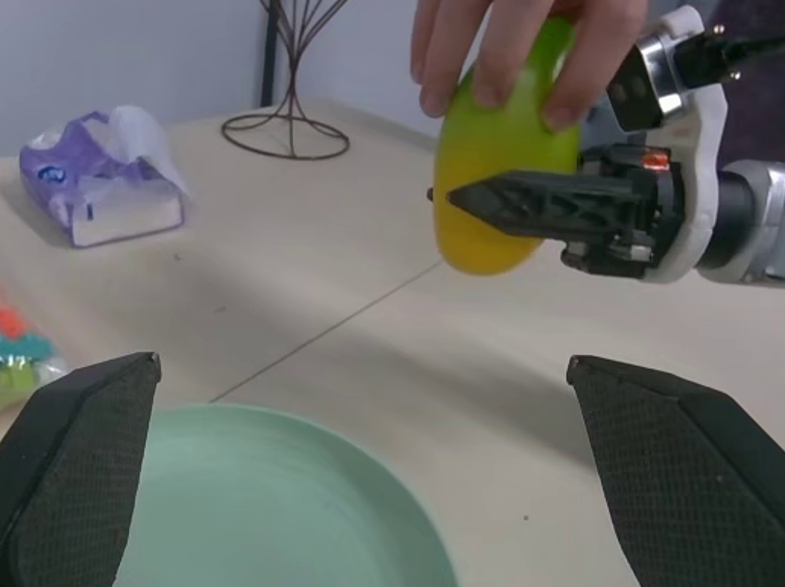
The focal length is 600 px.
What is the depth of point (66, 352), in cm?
34.3
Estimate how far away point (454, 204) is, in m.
0.256
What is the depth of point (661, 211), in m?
0.249
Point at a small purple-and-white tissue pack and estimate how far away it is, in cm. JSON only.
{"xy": [99, 191], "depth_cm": 42.3}
